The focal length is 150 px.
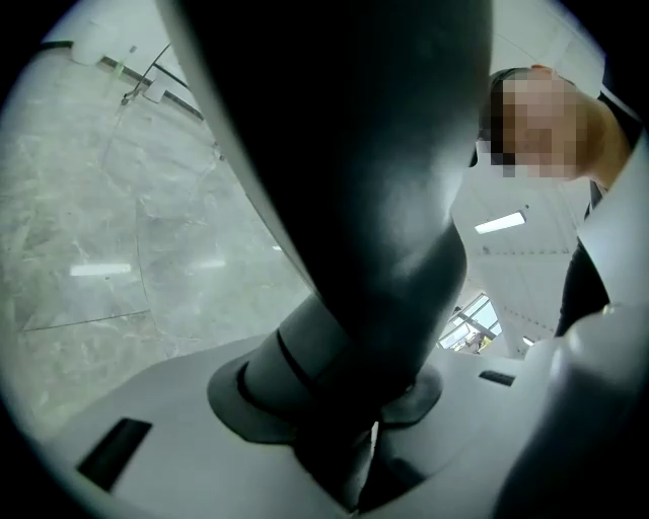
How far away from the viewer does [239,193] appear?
1351 mm

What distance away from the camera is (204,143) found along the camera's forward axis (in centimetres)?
130.0

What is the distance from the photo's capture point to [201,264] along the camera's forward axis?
56.2 centimetres

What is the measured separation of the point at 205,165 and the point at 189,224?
910 millimetres

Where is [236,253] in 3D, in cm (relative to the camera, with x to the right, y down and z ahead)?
(-49.9, -1.9, 80.8)

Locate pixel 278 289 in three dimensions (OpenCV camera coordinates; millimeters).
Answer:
(-287, 201, 929)

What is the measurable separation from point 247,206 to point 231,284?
37.48 inches

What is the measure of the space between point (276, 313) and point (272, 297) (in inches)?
3.97

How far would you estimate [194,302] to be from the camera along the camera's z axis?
0.440 metres

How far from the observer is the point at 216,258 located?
65.7cm

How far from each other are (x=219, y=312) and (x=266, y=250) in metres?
0.652

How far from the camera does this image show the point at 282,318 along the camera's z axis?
78.4cm

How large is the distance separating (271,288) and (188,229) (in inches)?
21.51

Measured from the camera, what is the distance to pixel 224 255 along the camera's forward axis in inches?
28.15

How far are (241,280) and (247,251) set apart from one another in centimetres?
24.9

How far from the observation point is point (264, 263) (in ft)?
3.217

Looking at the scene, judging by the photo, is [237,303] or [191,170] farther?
[191,170]

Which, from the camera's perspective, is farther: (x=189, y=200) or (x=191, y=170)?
(x=191, y=170)

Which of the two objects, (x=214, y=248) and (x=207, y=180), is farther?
(x=207, y=180)

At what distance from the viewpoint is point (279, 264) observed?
114.0 centimetres

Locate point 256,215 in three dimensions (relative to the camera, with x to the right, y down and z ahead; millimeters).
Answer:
(-638, -393, 1344)
